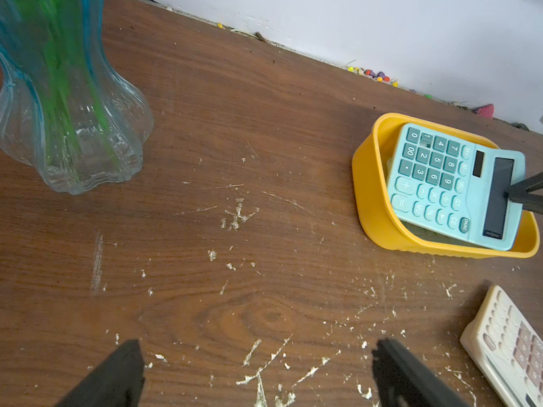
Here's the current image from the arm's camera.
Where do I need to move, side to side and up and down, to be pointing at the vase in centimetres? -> left: 13.0 centimeters, then up: 4.9 centimeters
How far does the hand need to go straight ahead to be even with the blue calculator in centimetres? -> 23.6 centimeters
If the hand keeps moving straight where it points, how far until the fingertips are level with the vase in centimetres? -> 13.4 centimeters
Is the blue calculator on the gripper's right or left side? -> right
